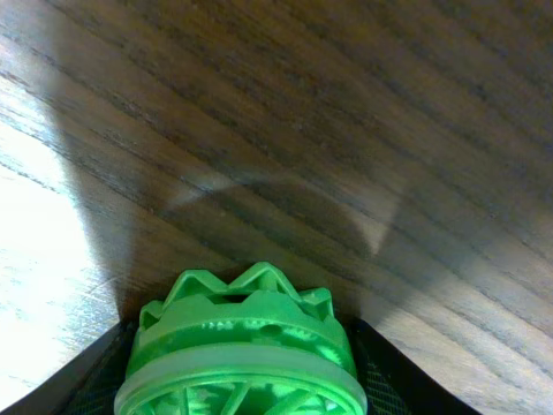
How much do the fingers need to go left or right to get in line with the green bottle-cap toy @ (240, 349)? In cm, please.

Right by 0.2 cm.

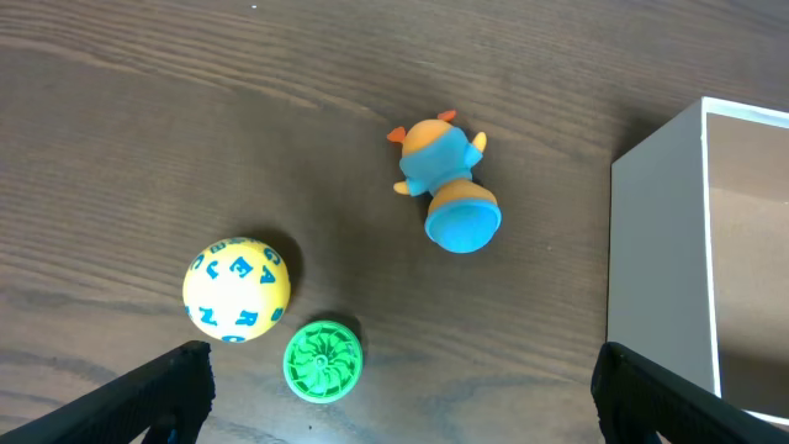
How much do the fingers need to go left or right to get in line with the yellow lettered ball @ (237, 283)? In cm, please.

Left by 9.4 cm.

